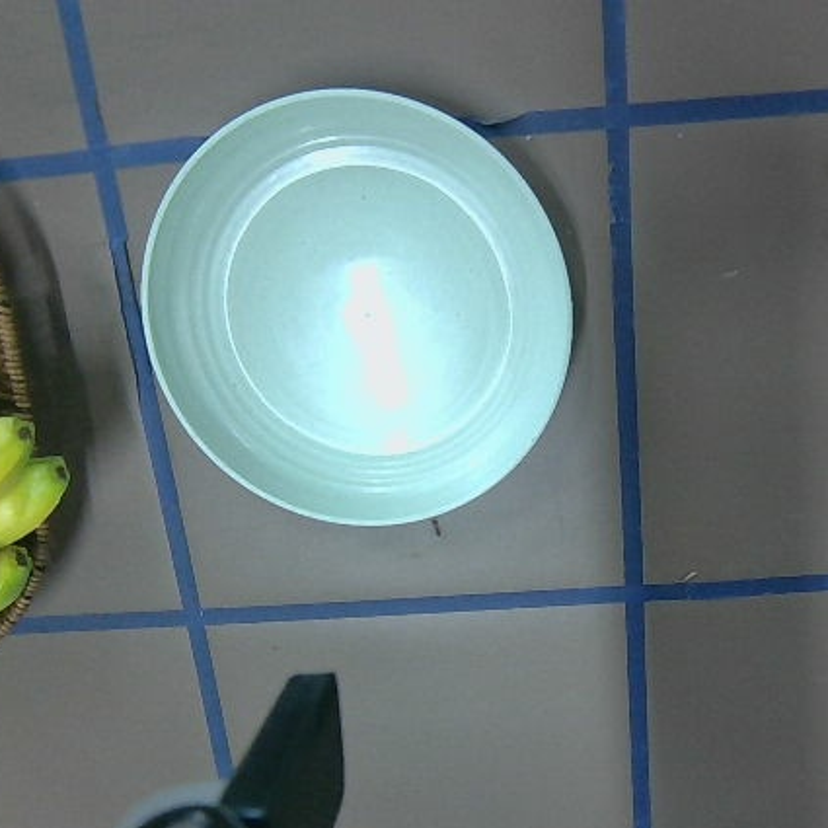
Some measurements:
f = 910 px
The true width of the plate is 19.5 centimeters.
